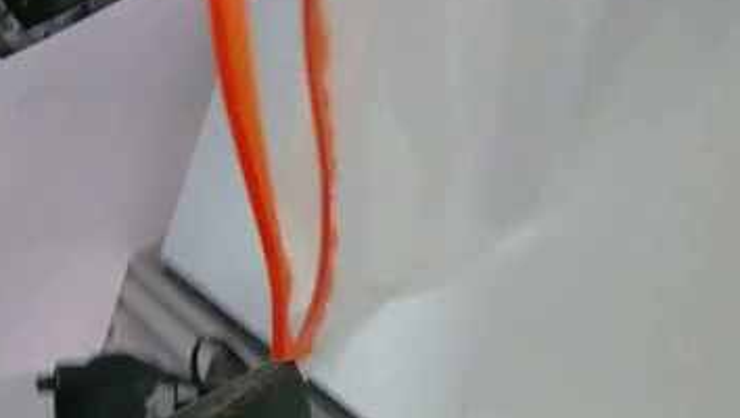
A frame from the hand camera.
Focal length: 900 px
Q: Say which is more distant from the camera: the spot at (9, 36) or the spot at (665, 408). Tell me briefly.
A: The spot at (665, 408), I'd say.
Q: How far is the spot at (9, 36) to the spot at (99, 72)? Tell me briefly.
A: Straight line: 0.585 metres.
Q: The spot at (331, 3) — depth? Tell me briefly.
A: Depth: 0.709 metres.
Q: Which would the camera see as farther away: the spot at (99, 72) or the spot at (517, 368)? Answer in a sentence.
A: I'd go with the spot at (99, 72).
